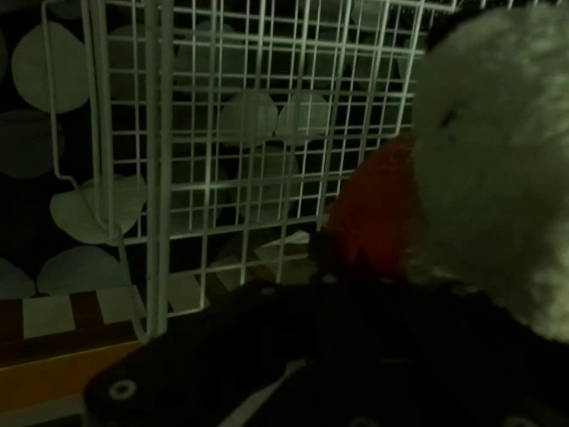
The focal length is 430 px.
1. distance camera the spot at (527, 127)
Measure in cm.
8.9 centimetres.
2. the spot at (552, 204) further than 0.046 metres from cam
Yes.
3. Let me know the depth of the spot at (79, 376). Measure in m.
0.515 metres.
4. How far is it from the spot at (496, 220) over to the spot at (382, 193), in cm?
4.5 centimetres.
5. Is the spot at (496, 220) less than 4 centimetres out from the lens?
No.
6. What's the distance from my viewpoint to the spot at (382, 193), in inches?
5.5 inches.
